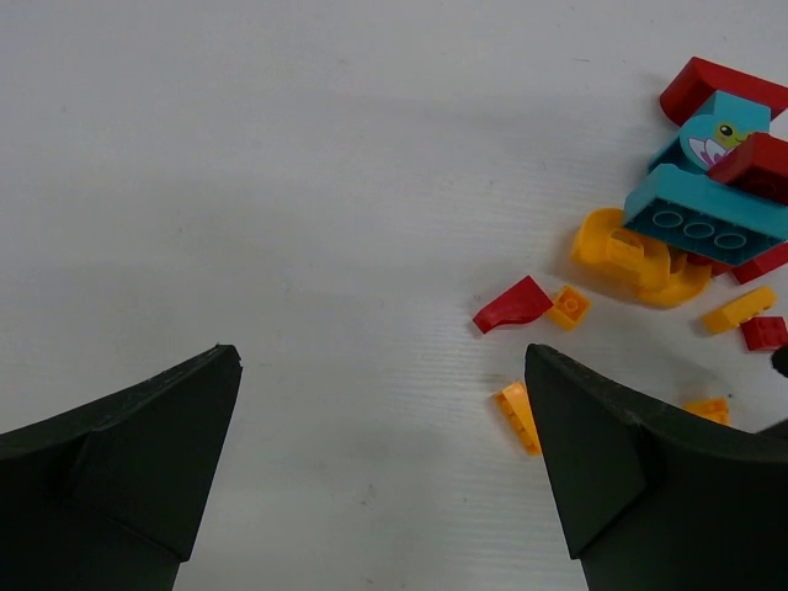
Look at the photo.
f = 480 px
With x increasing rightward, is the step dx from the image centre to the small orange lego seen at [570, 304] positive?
yes
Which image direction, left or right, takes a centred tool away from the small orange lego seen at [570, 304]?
left
